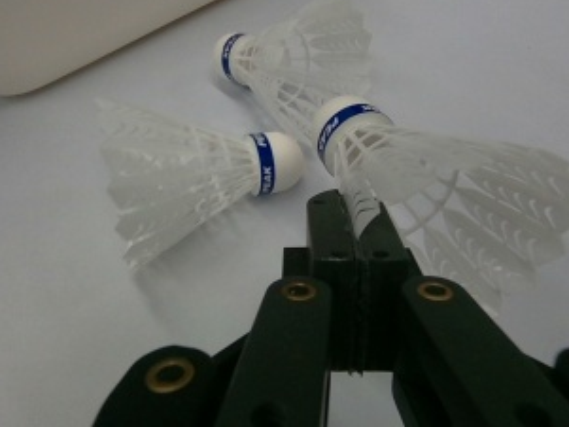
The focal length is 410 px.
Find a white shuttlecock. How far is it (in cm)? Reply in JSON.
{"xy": [184, 169], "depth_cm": 15.3}
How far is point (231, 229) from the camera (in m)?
0.174
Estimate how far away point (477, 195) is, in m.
0.110
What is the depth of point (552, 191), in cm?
10.5
